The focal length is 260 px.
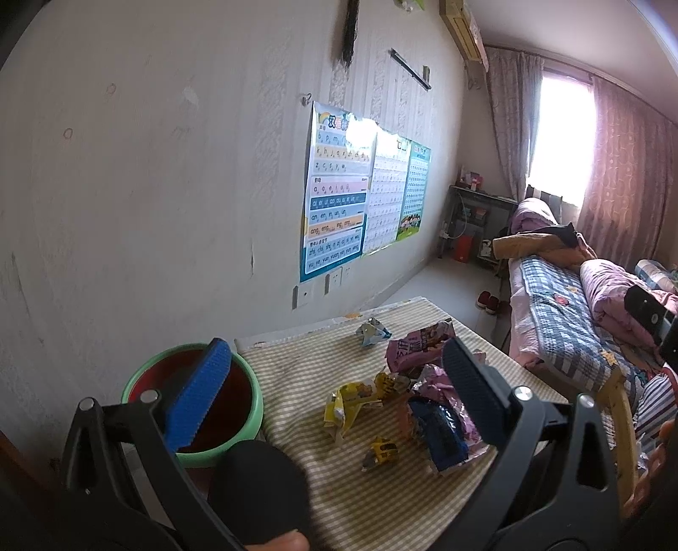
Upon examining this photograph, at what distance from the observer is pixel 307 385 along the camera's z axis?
1.383 ft

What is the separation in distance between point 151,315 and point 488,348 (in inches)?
31.60

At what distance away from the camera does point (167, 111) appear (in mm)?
359

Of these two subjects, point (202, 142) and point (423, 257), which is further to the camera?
point (423, 257)

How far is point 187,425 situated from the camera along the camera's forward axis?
6.5cm

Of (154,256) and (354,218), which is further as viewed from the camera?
(354,218)

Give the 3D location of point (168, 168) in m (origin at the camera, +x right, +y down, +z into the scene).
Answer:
(-0.338, -0.196, 0.414)

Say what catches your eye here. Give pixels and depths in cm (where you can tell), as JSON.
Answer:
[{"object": "green bin", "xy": [250, 399]}, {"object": "yellow wrapper", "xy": [354, 396], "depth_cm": 37.2}]

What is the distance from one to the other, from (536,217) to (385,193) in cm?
148.8

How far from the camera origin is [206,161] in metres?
0.480

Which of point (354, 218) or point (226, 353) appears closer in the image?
point (226, 353)

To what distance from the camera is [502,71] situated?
1.769 metres

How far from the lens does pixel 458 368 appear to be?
0.090 metres

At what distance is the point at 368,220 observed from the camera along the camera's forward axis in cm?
113.9

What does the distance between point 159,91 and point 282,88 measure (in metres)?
0.327

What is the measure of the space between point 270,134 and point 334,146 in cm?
27.6

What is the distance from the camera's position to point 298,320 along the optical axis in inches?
37.42

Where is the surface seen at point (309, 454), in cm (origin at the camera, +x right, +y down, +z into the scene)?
(-3.9, 25.6, 28.7)
